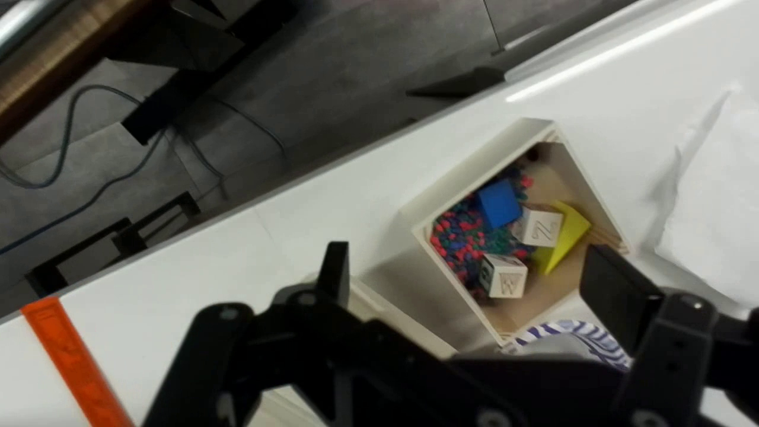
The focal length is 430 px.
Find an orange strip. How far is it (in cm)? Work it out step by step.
Position in the image: (45, 315)
Edges: (61, 375), (92, 357)
Span in pixels = sqrt((92 - 61)**2 + (375 - 357)**2) = 36 px
True span ~ 3.2 cm
Distance from the camera = focal length * true span / span in pixels = 430 * 3.2 / 36 = 38.2 cm
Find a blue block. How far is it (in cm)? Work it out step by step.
Position in the image: (499, 206)
Edges: (481, 211), (516, 197)
Span in pixels = sqrt((516 - 481)**2 + (211 - 197)**2) = 38 px
True span ~ 3.2 cm
Distance from the camera = focal length * true span / span in pixels = 430 * 3.2 / 38 = 36.2 cm
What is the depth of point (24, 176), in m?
1.202
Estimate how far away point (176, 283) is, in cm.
38.4
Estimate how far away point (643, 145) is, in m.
0.384
